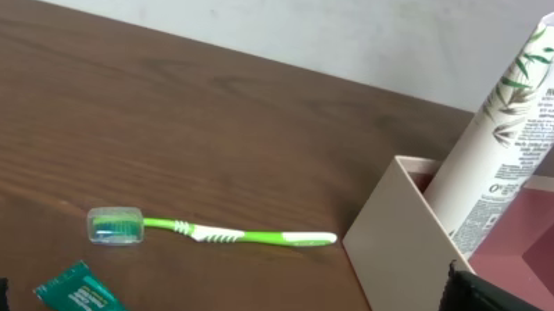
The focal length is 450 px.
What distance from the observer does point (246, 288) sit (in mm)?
310

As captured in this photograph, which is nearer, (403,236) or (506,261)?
(403,236)

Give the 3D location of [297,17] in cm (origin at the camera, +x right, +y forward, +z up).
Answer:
(2.6, 59.5, 18.2)

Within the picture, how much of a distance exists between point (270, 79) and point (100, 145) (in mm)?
265

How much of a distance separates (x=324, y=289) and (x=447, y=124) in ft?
1.308

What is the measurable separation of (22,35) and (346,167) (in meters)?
0.380

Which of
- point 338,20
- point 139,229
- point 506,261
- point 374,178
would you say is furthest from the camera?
point 338,20

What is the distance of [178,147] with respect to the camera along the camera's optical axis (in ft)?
1.327

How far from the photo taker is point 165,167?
0.378 metres

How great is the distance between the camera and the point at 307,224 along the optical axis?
0.385 m

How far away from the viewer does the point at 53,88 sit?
0.409 metres

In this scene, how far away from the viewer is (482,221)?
1.018 ft

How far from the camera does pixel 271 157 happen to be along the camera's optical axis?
44.3 cm

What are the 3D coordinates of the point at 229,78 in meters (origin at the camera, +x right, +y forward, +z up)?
(-0.059, 0.545, 0.094)

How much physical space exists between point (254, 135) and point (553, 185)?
0.257 m

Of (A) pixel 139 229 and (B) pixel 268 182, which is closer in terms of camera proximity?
(A) pixel 139 229

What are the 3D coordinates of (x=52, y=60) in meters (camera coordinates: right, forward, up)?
(-0.236, 0.444, 0.100)

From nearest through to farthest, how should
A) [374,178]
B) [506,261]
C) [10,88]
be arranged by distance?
[10,88]
[506,261]
[374,178]

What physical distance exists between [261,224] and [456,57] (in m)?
0.434

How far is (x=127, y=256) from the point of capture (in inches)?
11.58

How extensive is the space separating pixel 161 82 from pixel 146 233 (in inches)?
8.65

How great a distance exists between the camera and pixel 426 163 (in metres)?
0.340

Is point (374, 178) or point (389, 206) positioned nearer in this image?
point (389, 206)
